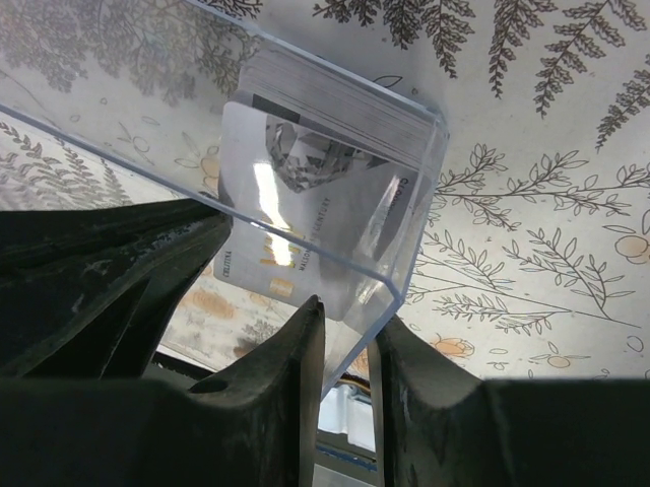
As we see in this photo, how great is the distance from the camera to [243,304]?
25.5 centimetres

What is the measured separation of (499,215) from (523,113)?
38 millimetres

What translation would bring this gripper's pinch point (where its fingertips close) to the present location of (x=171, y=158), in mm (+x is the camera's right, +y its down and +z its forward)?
(-69, -54, 32)

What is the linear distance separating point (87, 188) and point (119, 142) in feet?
0.170

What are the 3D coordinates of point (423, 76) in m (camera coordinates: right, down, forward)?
(0.027, -0.045, 0.117)

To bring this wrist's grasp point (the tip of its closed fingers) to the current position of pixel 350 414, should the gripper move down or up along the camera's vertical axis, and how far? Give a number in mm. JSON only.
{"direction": "down", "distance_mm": 99}

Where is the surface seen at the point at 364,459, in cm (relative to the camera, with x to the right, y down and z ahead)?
(3.6, 19.7, 39.6)

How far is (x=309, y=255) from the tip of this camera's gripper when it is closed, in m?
0.020

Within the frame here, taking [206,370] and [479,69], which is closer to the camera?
[479,69]

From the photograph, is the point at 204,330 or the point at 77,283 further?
the point at 204,330

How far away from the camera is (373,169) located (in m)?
0.116

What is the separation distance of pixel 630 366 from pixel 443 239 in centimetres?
9.9

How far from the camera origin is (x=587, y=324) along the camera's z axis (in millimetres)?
164

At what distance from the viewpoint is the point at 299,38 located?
123 millimetres

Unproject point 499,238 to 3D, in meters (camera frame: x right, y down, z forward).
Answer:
(0.061, -0.002, 0.149)

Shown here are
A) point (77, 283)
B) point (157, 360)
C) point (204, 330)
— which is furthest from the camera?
point (157, 360)

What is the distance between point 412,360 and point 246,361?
0.034 m

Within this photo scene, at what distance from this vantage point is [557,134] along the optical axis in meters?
0.115

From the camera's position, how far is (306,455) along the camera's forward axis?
3.84 inches

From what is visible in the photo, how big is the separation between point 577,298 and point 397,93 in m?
0.101

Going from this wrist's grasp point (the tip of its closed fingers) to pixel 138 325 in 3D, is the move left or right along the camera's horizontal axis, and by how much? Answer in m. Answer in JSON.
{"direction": "left", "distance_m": 0.059}

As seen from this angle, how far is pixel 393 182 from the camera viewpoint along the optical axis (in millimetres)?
116

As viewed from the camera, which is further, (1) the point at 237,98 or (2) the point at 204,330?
(2) the point at 204,330

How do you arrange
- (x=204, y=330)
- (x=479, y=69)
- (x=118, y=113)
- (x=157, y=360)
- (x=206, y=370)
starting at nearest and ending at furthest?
(x=479, y=69) < (x=118, y=113) < (x=204, y=330) < (x=206, y=370) < (x=157, y=360)

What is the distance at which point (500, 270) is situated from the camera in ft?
0.525

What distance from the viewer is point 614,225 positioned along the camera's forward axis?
0.422ft
